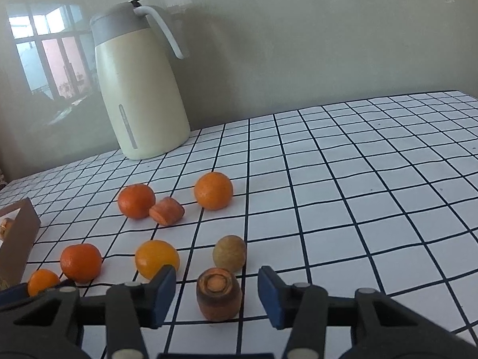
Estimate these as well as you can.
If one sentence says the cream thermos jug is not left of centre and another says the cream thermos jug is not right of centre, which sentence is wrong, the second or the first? The first
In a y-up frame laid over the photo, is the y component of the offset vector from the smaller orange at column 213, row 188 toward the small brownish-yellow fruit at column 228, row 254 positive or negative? Negative
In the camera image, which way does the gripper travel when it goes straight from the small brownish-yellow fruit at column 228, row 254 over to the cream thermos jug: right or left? Left
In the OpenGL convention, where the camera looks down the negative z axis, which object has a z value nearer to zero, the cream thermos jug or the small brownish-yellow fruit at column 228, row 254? The small brownish-yellow fruit
